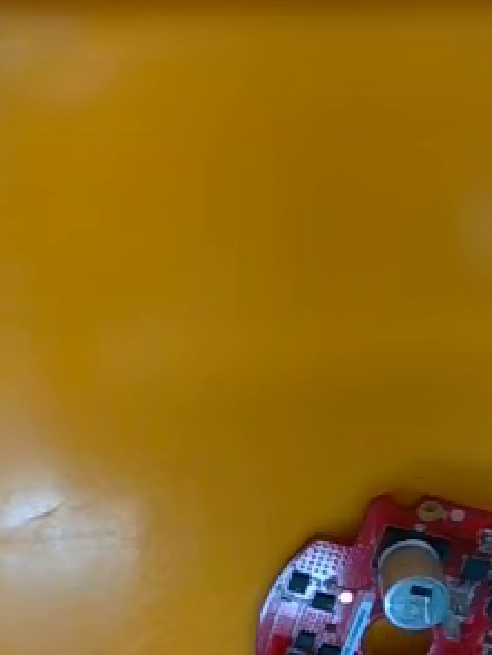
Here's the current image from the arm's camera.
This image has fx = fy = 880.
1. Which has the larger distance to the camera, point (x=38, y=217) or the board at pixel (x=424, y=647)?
I think the board at pixel (x=424, y=647).
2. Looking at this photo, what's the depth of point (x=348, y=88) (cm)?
Around 17.5 centimetres.
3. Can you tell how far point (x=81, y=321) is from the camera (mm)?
Its depth is about 191 millimetres.
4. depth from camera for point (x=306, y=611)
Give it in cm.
Roughly 22.9 centimetres from the viewpoint.
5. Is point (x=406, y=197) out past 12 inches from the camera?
nope
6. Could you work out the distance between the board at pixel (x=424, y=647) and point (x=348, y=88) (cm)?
My estimate is 15.1 centimetres.
